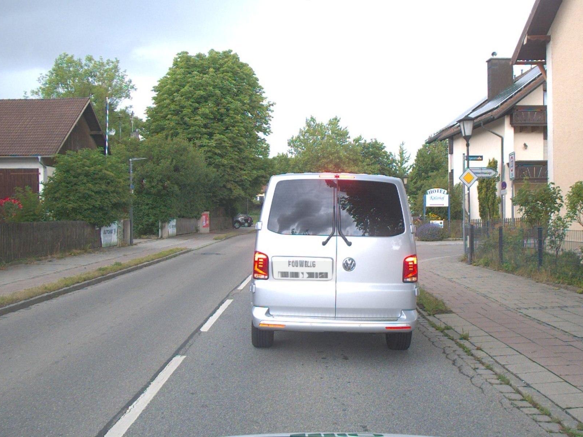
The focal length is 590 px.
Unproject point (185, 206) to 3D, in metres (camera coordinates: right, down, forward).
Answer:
(-7.00, -0.78, 39.16)

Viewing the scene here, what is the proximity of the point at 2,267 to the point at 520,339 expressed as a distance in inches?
502

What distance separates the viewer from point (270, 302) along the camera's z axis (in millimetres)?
6087

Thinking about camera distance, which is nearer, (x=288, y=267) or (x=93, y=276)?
(x=288, y=267)

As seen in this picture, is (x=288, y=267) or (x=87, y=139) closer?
(x=288, y=267)

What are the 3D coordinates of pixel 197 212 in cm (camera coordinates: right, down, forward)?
(-679, -41, 4259)

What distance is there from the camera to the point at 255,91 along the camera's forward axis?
1997 inches

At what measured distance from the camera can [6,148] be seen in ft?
119

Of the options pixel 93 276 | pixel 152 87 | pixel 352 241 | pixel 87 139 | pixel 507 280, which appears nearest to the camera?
pixel 352 241

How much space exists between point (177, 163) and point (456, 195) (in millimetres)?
19825

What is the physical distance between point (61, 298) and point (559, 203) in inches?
463

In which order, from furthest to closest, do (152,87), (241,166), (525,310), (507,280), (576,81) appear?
(152,87) > (241,166) > (576,81) > (507,280) > (525,310)

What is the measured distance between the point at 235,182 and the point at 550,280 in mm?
37025

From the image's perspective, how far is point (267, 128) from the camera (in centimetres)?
5095

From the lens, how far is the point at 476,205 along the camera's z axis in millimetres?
40323

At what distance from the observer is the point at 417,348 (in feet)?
19.7

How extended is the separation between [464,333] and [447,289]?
4.07 meters

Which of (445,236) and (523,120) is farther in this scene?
(523,120)

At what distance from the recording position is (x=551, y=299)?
10.1 m

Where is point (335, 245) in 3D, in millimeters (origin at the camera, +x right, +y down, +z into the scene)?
(452, 272, 6081)

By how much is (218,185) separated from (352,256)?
1580 inches

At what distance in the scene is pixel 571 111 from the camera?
16843 mm

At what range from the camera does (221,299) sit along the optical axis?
35.2 ft
